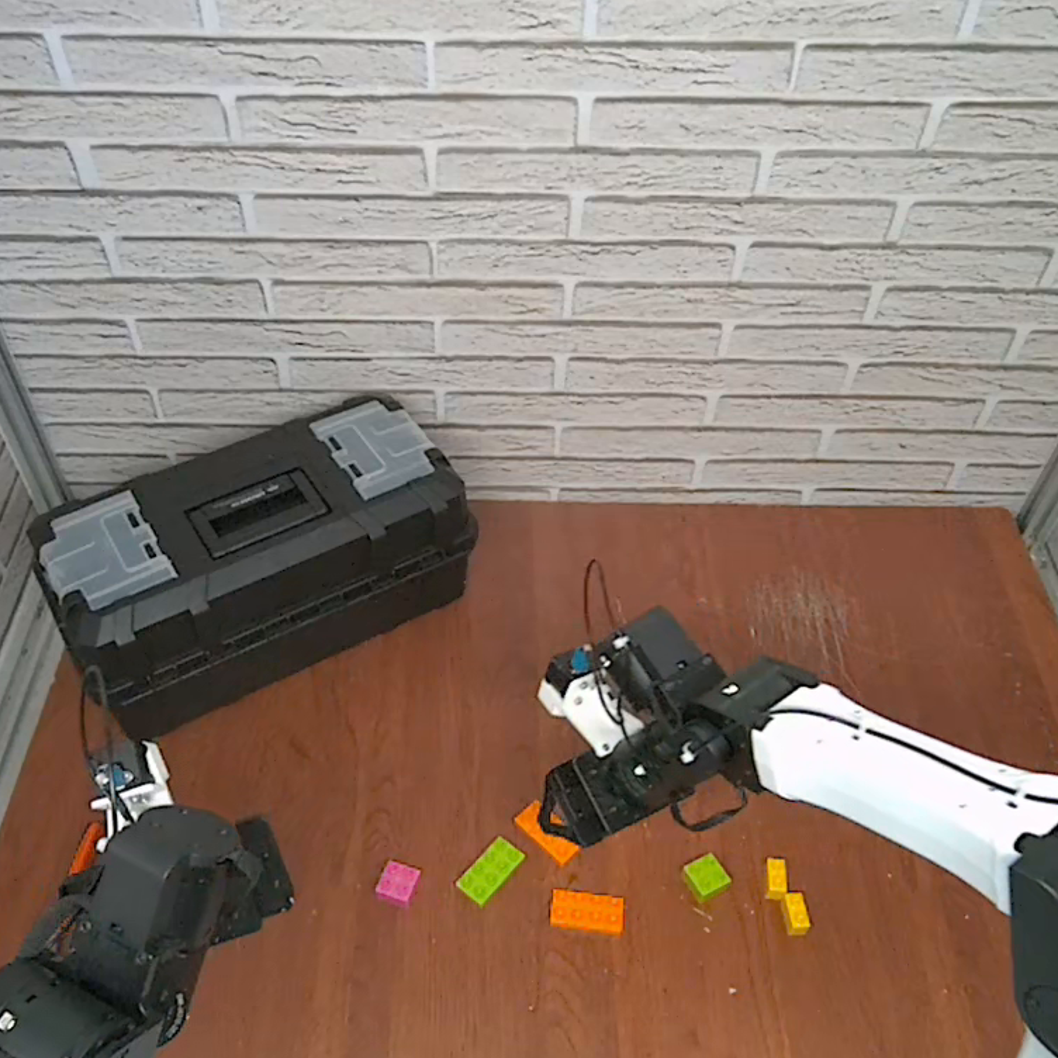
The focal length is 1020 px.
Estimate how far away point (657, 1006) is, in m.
0.869
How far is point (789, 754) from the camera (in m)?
0.609
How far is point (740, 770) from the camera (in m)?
0.654
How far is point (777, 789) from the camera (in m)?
0.641
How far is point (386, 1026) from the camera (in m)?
0.858
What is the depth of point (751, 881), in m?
0.938
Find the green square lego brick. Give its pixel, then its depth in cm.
(706, 878), 92.7 cm
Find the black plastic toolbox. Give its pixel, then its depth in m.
(185, 612), 0.926 m
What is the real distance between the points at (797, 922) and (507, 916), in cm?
25.6
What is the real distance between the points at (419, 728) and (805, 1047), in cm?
46.1
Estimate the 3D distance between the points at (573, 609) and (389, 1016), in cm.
48.1
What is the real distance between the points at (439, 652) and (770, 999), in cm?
47.7
